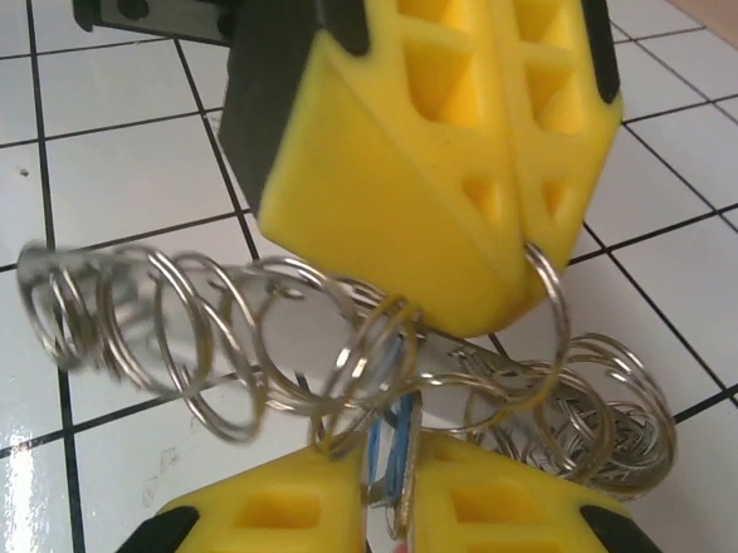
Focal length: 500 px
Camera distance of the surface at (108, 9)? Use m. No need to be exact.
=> 0.10 meters
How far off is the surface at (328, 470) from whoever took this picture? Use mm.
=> 74 millimeters
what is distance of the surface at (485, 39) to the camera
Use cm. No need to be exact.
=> 6 centimeters
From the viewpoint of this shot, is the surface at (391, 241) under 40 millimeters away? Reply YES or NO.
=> NO
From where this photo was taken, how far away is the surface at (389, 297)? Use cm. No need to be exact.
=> 7 centimeters
